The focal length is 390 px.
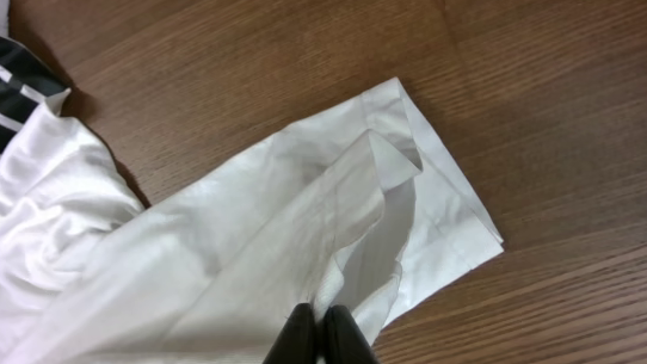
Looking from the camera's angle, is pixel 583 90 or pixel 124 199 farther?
pixel 124 199

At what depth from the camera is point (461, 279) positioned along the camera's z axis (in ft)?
0.855

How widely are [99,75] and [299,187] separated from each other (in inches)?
7.11

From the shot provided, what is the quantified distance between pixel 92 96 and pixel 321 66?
0.183 metres

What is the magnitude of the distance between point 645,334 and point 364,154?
0.213 m

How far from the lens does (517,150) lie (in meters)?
0.251

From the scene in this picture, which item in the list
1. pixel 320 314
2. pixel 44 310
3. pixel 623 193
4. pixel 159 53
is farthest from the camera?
pixel 44 310

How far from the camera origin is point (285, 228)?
0.279m

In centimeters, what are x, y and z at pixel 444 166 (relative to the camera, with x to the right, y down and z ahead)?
(8.1, -1.0, 25.7)

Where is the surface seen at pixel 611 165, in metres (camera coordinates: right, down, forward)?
(0.183, -0.011, 0.242)

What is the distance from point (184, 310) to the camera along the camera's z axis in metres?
0.295

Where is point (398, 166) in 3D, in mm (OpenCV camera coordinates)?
(51, -11, 264)

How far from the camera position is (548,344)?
9.97 inches

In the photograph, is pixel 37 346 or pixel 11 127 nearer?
pixel 11 127

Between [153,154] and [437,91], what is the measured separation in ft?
0.699

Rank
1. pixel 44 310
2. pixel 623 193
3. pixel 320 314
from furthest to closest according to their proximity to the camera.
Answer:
pixel 44 310 → pixel 623 193 → pixel 320 314

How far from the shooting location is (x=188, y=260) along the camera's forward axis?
29.2cm

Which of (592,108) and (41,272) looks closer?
(592,108)

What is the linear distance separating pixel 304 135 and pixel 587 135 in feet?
0.604

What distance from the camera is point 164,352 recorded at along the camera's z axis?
0.297m

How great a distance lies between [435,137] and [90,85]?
26.5cm

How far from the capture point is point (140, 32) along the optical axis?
293 mm

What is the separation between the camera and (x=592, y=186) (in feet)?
0.801
